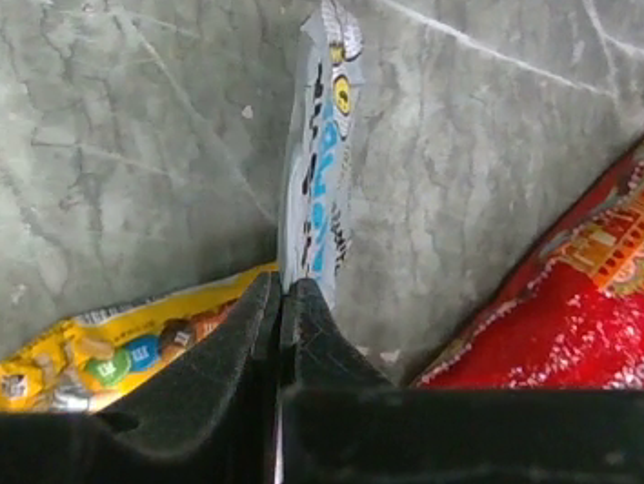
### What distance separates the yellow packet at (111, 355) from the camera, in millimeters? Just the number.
210

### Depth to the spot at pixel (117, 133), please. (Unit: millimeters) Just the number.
203

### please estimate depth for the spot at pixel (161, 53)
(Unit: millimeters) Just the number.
198

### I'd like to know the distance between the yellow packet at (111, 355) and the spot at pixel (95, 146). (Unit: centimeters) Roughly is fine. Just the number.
6

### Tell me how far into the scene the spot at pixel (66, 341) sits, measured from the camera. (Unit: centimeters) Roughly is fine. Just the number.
21

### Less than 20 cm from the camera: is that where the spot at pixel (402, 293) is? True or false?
false

